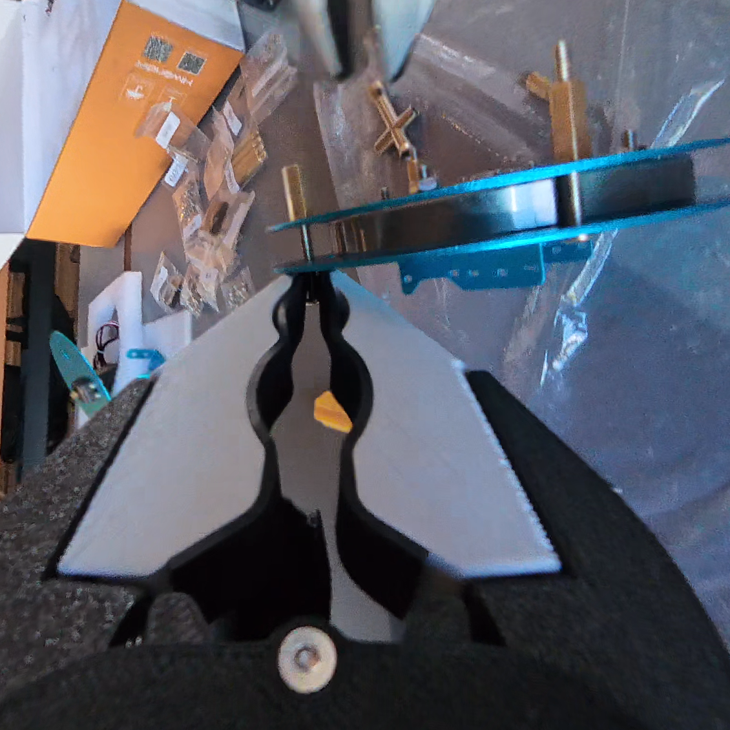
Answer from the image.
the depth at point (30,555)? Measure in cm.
6 cm
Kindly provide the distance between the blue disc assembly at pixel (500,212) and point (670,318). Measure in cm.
10 cm
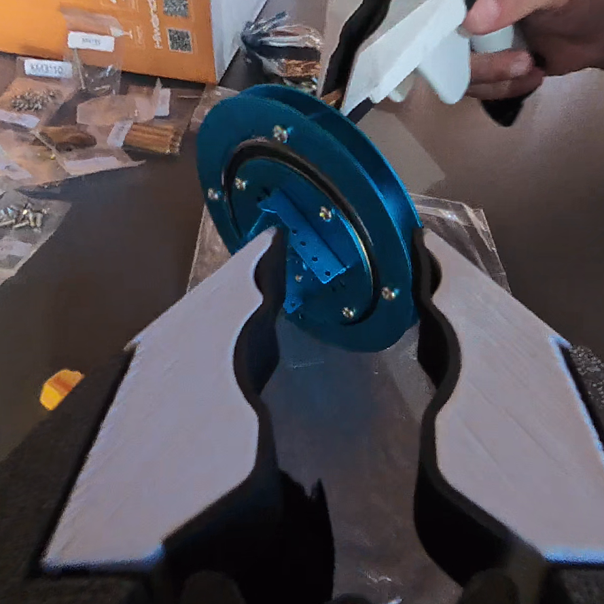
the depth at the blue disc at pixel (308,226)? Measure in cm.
18 cm
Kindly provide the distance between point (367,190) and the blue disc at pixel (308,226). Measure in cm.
3 cm
